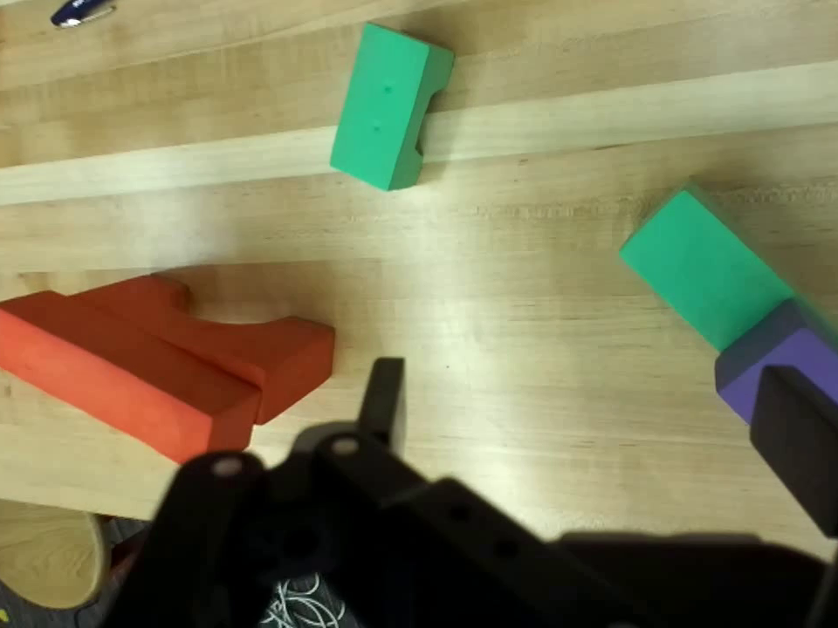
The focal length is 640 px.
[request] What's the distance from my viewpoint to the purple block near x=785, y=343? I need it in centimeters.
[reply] 21.5 centimeters
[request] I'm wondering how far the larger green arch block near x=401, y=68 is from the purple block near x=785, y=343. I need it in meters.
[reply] 0.215 meters
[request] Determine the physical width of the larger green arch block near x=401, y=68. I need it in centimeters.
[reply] 4.0 centimeters
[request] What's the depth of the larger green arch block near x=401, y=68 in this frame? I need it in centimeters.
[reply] 31.4 centimeters
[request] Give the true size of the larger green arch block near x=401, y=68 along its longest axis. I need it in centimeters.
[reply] 7.4 centimeters
